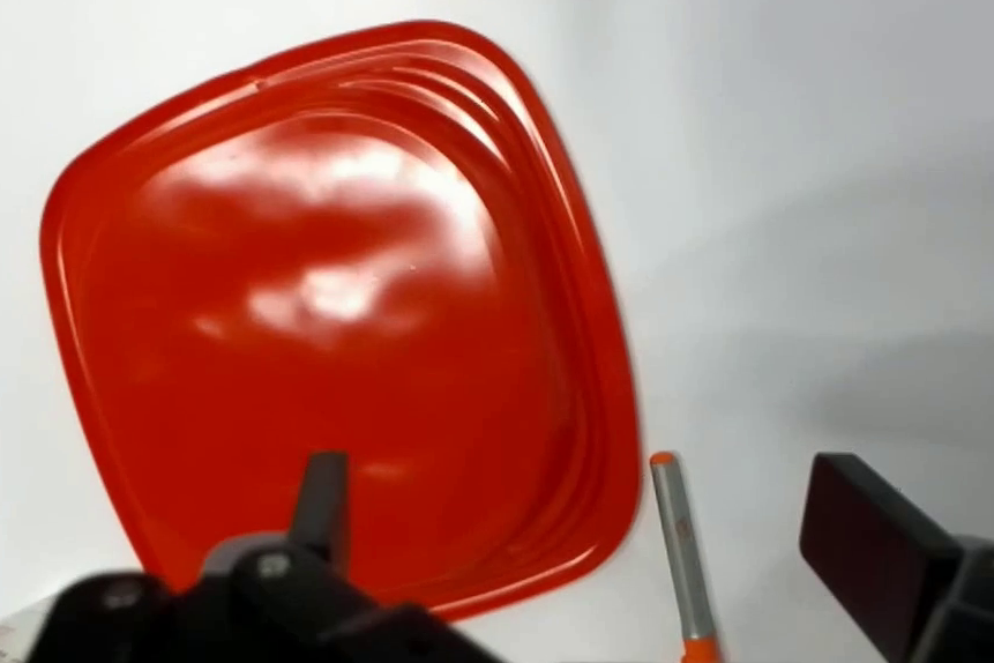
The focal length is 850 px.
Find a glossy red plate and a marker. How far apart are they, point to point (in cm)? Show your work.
Glossy red plate: at (329, 277), depth ≈ 33.6 cm
Marker: at (693, 604), depth ≈ 33.9 cm
Gap in the image plane ≈ 19.5 cm
Depth gap = 33.9 − 33.6 = 0.3 cm
Distance = √(gap in the image plane² + depth gap²) = √(19.5² + 0.3²) = 19.5 cm
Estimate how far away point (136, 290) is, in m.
0.356
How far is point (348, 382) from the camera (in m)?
0.342
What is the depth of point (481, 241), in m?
0.320
